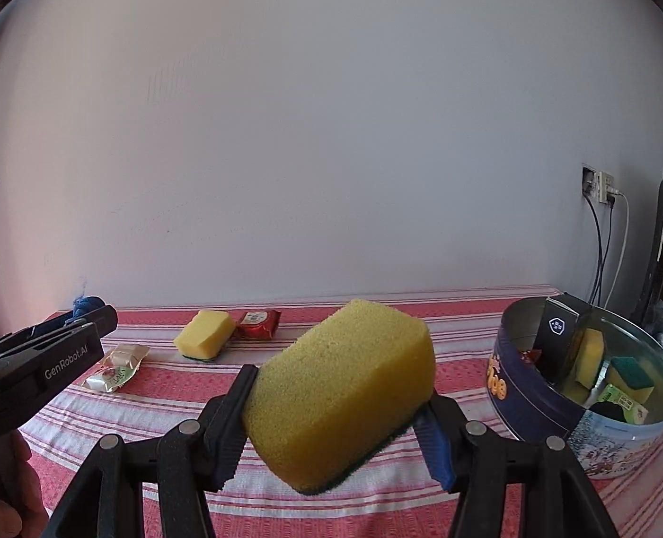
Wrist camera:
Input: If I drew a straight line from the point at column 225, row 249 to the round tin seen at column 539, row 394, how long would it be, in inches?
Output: 18.3
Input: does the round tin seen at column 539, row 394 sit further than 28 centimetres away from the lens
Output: No
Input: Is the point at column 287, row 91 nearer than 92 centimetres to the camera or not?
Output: Yes
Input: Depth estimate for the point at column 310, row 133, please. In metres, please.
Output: 0.420
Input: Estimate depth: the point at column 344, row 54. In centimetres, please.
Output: 38.2
